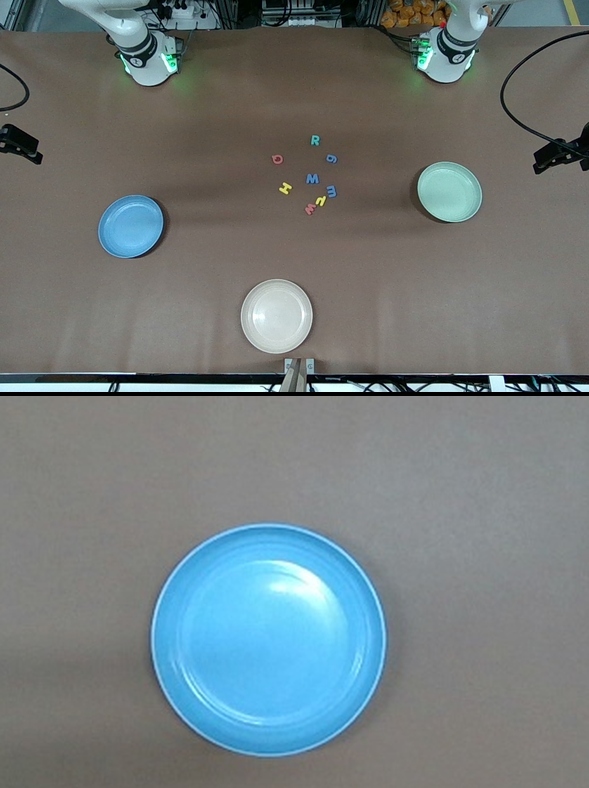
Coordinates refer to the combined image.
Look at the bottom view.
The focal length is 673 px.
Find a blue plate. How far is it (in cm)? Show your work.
Position in the image: (269, 641)
Edge pixels: (151, 640), (385, 640)
Span in the image = 385 - 151 = 234 px
Real span ≈ 19.8 cm
Depth = focal length × real span / span in the image = 673 × 19.8 / 234 = 56.9 cm
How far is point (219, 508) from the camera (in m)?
0.579
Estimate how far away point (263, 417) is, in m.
0.572
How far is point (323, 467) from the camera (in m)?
0.576
